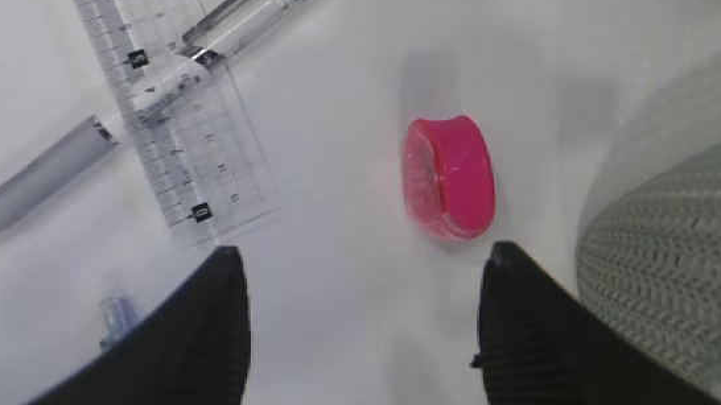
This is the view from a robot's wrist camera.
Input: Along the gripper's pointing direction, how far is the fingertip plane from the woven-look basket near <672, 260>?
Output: 4.7 cm
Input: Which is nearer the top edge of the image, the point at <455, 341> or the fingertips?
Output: the fingertips
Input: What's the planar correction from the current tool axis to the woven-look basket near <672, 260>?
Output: 8.6 cm to the right and 3.5 cm down
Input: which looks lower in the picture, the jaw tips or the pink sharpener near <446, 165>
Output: the jaw tips
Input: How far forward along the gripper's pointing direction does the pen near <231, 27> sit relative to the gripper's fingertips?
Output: 10.1 cm
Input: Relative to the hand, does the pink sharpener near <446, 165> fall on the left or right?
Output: right
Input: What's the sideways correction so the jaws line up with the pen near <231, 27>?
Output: 3.9 cm to the left
